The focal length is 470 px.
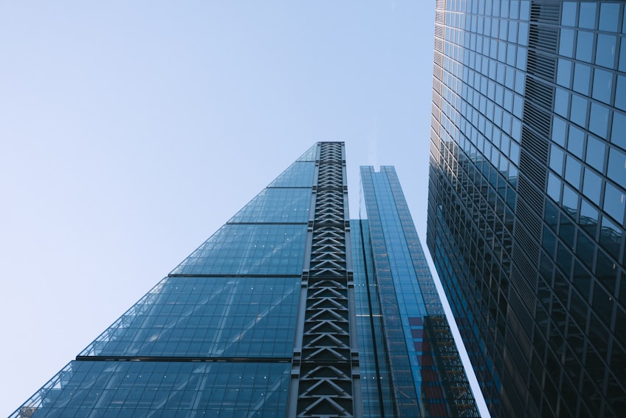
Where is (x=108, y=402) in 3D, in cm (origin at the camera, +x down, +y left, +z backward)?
(1481, 1559, -3581)

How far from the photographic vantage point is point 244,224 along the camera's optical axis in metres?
68.7

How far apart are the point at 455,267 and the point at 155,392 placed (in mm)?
29794

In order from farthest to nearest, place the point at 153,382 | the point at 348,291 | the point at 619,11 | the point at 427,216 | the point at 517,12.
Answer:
the point at 427,216 > the point at 348,291 > the point at 153,382 > the point at 517,12 > the point at 619,11

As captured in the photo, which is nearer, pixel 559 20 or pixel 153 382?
pixel 559 20

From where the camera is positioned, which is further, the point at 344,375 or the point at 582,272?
the point at 344,375

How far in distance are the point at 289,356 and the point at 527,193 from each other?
2397cm

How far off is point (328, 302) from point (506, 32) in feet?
97.0

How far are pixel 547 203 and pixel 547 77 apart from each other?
6.98 meters

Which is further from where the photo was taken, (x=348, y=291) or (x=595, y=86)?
(x=348, y=291)

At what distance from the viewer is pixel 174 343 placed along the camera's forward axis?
43.3 metres

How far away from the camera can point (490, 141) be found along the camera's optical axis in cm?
3566

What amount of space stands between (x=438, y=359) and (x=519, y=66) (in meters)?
51.2

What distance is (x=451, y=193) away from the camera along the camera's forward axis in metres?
47.9

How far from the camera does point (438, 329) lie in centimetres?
7455

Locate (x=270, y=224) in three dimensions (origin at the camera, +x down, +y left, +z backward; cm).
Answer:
(222, 614, -6837)

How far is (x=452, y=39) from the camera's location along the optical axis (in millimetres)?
47682

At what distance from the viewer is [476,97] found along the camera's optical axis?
39.3 meters

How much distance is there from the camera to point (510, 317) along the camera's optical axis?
105 feet

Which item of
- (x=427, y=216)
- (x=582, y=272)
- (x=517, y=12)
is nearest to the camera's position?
(x=582, y=272)

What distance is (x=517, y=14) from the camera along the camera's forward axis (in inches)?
1218

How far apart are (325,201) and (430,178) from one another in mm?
20710

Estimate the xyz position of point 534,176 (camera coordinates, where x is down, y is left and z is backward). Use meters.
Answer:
(-1.95, -13.19, -28.15)
